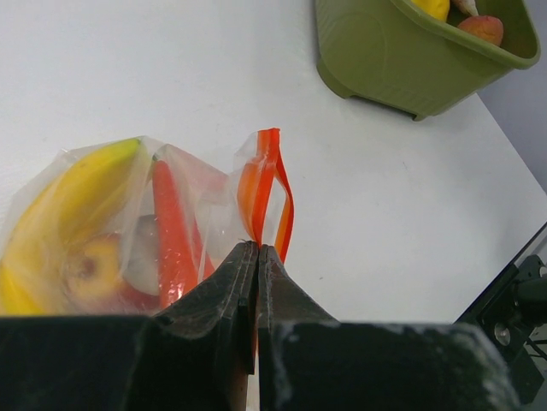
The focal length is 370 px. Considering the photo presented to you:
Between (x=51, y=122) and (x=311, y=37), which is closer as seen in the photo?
(x=51, y=122)

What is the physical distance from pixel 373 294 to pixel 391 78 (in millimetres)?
281

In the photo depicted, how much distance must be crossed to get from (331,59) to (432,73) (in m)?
0.133

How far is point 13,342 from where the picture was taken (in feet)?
0.106

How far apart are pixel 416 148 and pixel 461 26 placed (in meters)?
0.182

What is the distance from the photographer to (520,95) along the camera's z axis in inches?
28.36

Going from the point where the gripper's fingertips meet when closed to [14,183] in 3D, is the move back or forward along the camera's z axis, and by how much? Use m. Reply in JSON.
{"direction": "forward", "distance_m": 0.177}

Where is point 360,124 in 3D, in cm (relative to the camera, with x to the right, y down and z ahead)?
(12.7, -11.8, 54.6)

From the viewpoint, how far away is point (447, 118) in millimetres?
650

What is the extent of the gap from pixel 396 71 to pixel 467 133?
26.5 centimetres

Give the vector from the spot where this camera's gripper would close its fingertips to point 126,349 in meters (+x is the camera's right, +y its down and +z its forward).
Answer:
(-0.007, -0.005, -0.117)

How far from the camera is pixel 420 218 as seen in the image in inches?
20.80

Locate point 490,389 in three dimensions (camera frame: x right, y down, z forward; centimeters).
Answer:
(1.8, 1.5, 3.0)

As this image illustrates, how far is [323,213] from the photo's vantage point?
0.458m

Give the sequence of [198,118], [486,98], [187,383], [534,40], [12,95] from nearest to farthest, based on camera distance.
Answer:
[187,383] < [12,95] < [198,118] < [534,40] < [486,98]

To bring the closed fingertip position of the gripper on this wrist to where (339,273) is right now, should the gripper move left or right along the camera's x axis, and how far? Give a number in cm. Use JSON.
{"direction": "right", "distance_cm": 8.4}

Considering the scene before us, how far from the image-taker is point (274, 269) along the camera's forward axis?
0.114 m

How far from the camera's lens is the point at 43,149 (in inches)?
13.67

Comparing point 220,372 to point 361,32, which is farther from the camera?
point 361,32

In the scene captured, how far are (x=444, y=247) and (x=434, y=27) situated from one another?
11.42 inches

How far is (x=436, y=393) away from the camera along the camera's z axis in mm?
30

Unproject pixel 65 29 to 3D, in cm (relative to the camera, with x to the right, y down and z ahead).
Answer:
(-22.8, -19.3, 40.3)

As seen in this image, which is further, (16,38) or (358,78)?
(358,78)

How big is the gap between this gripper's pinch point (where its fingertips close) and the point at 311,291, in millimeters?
277

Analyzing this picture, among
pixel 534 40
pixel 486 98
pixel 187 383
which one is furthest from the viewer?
pixel 486 98

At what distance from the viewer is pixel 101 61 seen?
1.333 ft

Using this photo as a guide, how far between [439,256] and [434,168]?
14.7 cm
